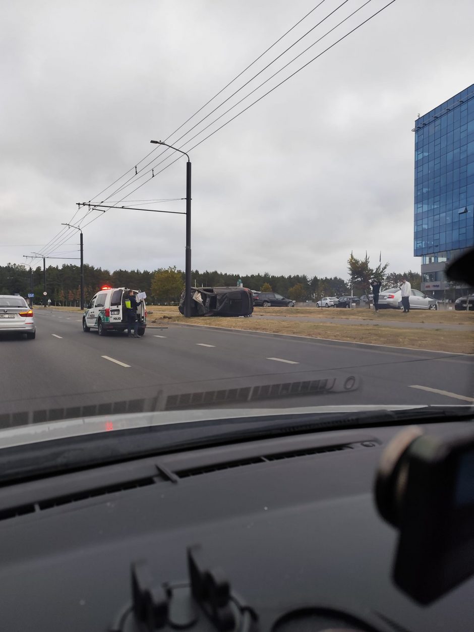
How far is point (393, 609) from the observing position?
1725mm

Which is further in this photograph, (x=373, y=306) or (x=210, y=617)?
(x=373, y=306)

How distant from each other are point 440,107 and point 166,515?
51.6 feet

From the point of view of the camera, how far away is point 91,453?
2.89 m

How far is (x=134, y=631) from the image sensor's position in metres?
1.51

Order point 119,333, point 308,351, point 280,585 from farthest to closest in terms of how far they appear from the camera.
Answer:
point 119,333 → point 308,351 → point 280,585

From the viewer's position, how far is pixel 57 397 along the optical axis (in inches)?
289

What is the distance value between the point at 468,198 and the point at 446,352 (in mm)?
11132

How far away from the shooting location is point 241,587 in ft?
5.76

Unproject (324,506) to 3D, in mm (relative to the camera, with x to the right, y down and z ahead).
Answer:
(432, 936, 2475)

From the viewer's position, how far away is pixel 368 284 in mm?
38625

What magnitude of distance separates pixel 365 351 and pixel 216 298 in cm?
1861

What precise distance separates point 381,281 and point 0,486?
39.9 meters

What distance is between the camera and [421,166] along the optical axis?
8.72 m

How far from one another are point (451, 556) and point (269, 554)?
1.17 m

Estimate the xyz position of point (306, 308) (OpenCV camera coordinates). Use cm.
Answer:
(700, -76, 5050)

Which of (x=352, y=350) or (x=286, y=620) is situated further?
(x=352, y=350)

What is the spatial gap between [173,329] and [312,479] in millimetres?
20538

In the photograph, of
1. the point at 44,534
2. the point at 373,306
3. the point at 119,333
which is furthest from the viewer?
the point at 373,306

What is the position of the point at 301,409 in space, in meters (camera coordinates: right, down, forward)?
(0.54, 0.79, 4.25)

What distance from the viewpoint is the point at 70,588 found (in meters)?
1.79

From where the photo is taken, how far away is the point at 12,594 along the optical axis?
178 centimetres

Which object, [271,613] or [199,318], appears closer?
[271,613]
